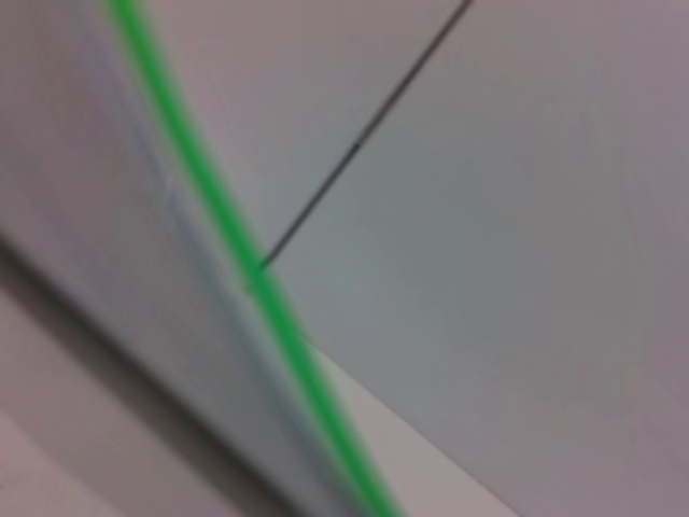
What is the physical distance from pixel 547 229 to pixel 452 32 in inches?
5.30

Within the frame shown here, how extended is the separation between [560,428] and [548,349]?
5.4 cm

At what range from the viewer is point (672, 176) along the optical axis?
1.286 feet

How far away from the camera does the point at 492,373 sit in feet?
1.423

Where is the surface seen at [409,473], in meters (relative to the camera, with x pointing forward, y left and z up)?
(0.410, -0.036, -0.134)

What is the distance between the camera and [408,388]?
445 mm

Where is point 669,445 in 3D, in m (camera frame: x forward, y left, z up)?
(0.422, -0.203, -0.119)

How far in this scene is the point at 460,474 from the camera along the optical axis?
17.31 inches

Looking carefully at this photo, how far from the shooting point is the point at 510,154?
0.405m

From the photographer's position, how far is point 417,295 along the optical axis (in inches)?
17.07

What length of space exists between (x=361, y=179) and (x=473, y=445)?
19.5 cm

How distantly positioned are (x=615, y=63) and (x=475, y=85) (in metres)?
0.081

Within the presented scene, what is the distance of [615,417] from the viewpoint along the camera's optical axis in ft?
1.394

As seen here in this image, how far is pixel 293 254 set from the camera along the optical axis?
17.47 inches

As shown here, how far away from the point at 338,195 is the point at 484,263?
10.5 cm

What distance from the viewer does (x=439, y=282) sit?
16.90 inches

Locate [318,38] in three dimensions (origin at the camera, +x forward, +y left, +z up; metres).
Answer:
(0.415, 0.021, 0.141)

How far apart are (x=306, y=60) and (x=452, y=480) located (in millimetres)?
289
